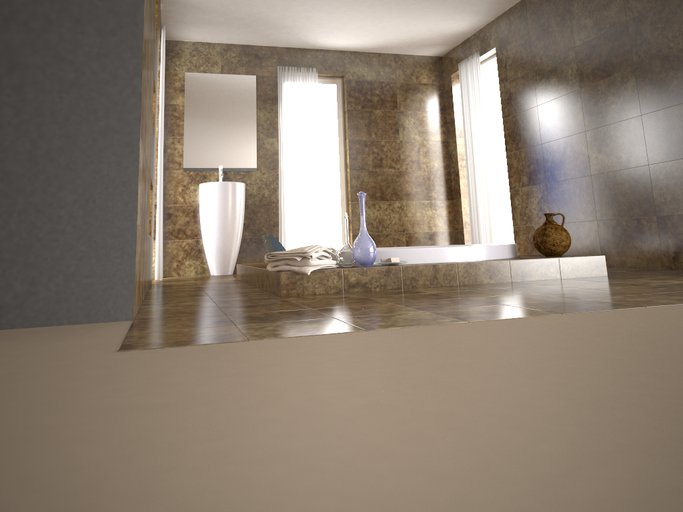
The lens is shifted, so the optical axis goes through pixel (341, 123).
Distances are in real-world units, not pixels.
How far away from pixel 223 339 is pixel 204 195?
166 inches

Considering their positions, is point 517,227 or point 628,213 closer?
point 628,213

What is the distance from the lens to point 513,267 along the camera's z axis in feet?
10.9

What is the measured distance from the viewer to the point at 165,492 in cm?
60

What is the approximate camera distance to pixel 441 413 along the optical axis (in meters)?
0.84

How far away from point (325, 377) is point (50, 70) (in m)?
1.74

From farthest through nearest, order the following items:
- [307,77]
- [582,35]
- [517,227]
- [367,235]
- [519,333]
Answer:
1. [307,77]
2. [517,227]
3. [582,35]
4. [367,235]
5. [519,333]

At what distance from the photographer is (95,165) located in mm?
2226

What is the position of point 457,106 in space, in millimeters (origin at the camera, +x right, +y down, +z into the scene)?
(1380, -205, 6876)

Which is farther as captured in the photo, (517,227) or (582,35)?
(517,227)

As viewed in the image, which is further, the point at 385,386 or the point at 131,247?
the point at 131,247

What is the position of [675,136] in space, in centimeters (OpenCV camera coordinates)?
(222, 9, 384)

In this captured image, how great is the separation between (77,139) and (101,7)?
55 cm

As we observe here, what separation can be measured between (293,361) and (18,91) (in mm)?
1604

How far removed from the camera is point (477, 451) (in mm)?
685

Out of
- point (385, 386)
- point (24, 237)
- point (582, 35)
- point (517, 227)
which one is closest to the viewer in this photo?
point (385, 386)

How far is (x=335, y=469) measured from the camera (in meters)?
0.65

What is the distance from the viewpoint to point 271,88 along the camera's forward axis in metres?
6.48

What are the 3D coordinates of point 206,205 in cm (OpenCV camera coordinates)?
(-133, 80, 566)

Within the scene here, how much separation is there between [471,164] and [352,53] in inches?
74.8

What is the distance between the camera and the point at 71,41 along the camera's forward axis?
2.30 meters

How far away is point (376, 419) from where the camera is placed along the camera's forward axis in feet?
2.70

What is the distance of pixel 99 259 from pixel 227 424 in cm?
153
